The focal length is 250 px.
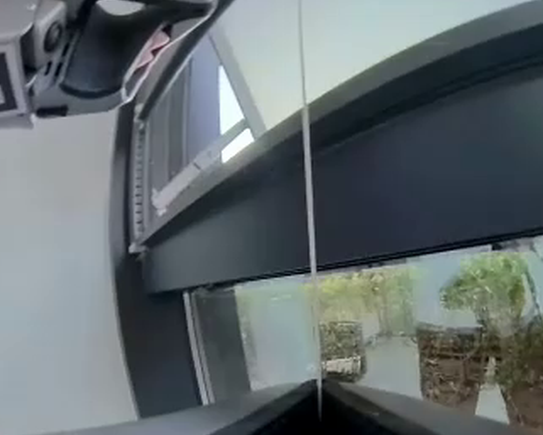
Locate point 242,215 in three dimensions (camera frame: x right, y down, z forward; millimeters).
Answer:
(-23, -1, 205)

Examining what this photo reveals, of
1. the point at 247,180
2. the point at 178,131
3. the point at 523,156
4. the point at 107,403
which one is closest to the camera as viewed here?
the point at 523,156

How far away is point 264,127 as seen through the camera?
638 mm

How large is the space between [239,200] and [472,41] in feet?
0.588

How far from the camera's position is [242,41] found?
613mm

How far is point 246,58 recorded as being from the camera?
0.623 metres

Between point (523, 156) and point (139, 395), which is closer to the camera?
point (523, 156)

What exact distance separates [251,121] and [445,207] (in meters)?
0.604

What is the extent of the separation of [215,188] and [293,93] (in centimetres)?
44.8

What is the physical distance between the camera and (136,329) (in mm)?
397

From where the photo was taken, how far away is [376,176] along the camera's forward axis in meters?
0.122

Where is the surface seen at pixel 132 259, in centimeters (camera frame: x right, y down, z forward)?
(-24.1, 6.7, 42.4)

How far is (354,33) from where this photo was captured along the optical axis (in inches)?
17.23

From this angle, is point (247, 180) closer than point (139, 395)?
Yes

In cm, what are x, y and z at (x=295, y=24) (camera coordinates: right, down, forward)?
(3.6, -43.0, 51.2)

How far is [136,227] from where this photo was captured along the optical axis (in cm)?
41.1

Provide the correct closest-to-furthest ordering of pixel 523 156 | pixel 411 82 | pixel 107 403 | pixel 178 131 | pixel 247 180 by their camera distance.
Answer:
pixel 523 156
pixel 411 82
pixel 247 180
pixel 107 403
pixel 178 131

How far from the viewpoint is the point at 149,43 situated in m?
0.162

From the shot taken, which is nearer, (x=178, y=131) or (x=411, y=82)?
(x=411, y=82)

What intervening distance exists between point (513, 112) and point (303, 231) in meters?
0.125

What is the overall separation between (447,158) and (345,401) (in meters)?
0.109

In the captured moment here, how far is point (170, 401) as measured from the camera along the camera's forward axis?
388 mm

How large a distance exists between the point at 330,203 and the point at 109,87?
0.159 metres
